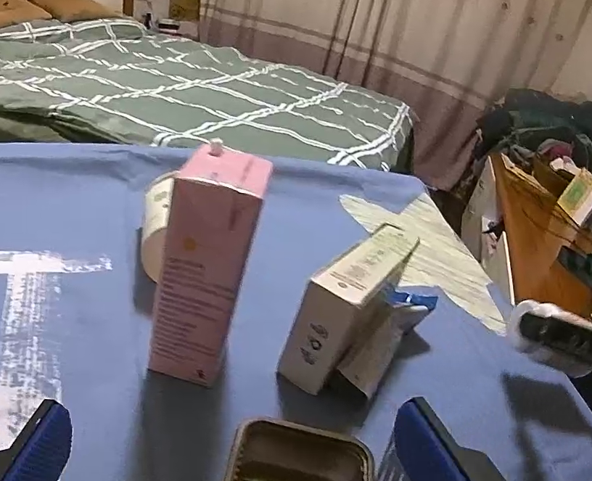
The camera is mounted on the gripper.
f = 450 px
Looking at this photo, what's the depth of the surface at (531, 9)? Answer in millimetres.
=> 2448mm
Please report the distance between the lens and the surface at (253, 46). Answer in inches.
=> 124.2in
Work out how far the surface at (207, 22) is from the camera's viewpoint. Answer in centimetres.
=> 317.6cm
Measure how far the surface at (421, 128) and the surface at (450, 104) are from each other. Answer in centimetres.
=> 28.0cm
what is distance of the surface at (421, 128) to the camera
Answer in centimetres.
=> 296.1cm
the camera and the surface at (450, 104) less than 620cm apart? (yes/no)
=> yes
